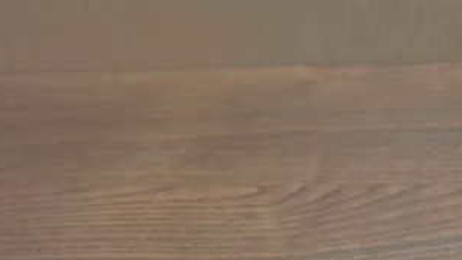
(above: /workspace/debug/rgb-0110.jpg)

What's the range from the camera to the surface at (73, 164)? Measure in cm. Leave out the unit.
49.5
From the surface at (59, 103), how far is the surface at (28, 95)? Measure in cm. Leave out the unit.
5.7
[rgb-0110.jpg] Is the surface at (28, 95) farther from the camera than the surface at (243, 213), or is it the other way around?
surface at (28, 95)
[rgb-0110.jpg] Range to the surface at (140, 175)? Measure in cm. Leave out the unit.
46.0
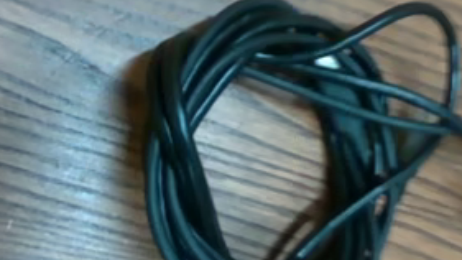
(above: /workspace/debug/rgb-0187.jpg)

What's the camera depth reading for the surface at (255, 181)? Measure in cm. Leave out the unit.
19.7
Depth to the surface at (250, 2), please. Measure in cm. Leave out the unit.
17.4
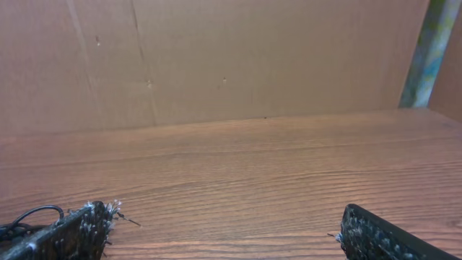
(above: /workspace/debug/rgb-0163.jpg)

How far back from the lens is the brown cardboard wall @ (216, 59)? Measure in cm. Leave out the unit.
57.5
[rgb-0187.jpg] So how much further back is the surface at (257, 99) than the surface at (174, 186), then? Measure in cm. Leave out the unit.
4.7
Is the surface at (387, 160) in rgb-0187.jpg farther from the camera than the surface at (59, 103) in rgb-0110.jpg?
no
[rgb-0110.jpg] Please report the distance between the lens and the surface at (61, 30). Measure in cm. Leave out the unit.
68.5
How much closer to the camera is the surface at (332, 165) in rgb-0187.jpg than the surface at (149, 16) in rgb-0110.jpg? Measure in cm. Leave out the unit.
43.9
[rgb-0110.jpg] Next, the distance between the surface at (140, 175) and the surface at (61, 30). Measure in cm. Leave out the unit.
31.2
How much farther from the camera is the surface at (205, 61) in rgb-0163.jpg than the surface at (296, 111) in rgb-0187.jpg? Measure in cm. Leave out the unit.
37.1
